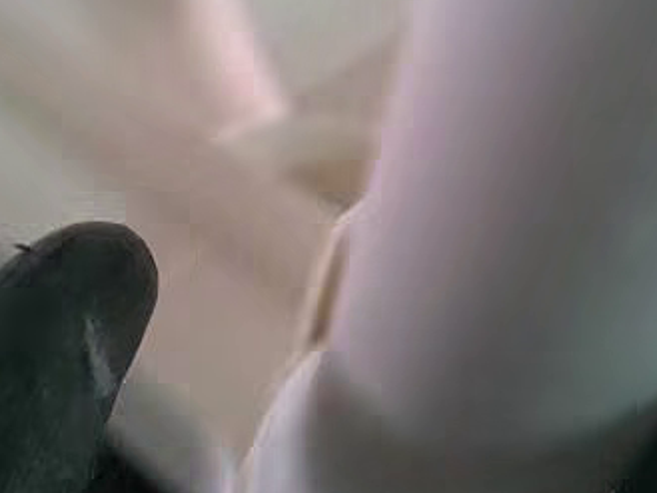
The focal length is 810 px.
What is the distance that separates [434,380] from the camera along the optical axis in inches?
2.57

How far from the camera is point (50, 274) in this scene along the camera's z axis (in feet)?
0.256

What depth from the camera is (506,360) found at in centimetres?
6.1

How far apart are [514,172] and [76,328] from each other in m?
0.044

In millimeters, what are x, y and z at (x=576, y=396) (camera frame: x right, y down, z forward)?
(19, 11, 63)

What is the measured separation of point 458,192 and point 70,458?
42 millimetres

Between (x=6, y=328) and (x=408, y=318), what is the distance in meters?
0.034

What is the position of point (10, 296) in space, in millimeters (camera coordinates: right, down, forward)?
(-29, 4, 74)

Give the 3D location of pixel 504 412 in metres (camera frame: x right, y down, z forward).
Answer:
(0.014, 0.013, 0.065)

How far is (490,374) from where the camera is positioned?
0.205ft

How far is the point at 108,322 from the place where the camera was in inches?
3.20

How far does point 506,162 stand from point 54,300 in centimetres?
4.4

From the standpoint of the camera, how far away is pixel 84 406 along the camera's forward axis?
2.98 inches

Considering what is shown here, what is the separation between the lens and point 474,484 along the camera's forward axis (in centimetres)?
7.0

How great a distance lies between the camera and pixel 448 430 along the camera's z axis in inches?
2.65

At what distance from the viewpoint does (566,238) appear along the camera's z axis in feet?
0.179

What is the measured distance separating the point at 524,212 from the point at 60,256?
1.91 inches
